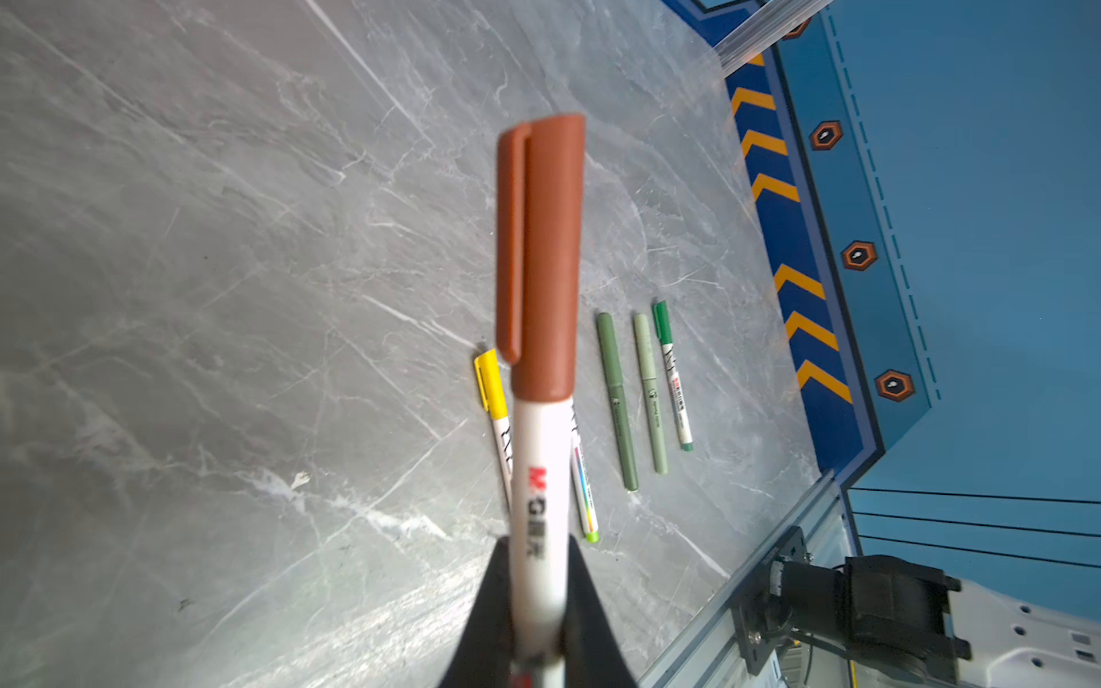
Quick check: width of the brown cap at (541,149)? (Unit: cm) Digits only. 1.2
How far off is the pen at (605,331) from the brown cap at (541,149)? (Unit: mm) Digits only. 281
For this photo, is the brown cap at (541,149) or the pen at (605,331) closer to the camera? brown cap
